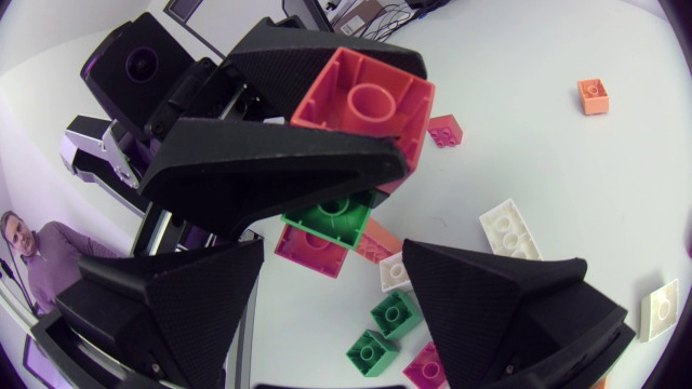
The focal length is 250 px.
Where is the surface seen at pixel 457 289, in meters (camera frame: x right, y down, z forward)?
(0.039, 0.035, 0.068)

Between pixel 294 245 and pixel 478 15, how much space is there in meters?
0.606

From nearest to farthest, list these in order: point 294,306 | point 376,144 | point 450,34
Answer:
point 376,144 < point 294,306 < point 450,34

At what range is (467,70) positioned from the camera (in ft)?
1.052

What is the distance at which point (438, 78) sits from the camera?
368mm

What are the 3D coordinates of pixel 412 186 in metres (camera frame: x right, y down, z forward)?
(0.087, 0.005, 0.276)

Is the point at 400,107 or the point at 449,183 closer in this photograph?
the point at 400,107

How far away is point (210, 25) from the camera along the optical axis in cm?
203.6

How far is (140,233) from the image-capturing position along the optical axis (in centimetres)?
7.8

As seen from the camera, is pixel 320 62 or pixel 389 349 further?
pixel 389 349

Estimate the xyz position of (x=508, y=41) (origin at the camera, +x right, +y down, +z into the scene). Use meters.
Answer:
(0.282, -0.231, 0.280)

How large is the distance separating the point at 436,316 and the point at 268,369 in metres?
0.283

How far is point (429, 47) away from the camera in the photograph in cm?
46.4

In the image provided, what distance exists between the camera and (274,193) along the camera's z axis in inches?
3.20

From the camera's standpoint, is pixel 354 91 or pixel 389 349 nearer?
pixel 354 91

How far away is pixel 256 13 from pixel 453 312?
281.7 centimetres

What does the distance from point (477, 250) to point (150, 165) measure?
219 millimetres

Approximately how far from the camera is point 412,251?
4.10 inches

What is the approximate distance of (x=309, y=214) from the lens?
0.091 metres

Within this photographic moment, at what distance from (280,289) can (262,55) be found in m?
0.333

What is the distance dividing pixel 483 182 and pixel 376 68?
0.195 meters

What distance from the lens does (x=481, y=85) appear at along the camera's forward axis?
0.280 m

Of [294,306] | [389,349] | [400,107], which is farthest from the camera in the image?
[294,306]
